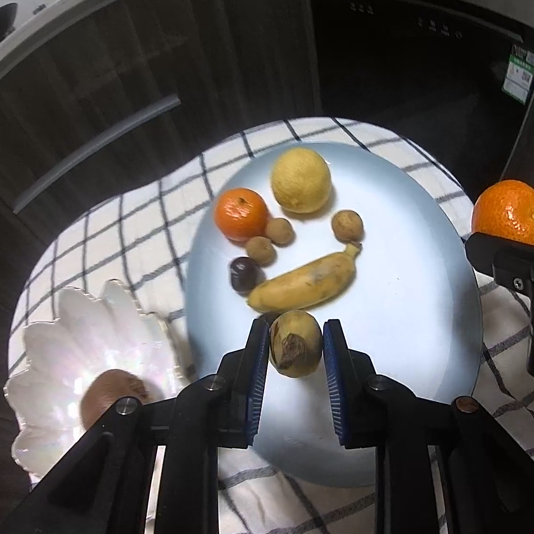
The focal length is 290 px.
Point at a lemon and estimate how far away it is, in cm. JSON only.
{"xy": [300, 178], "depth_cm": 23.6}
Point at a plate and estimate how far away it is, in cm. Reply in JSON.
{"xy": [411, 307], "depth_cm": 21.2}
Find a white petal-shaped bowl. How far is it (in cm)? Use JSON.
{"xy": [93, 337], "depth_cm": 20.9}
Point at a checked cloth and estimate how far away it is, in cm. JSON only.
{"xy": [136, 238], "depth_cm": 29.6}
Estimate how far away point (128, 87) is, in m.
0.542
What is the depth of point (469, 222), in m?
0.252
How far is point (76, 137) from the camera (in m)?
0.545
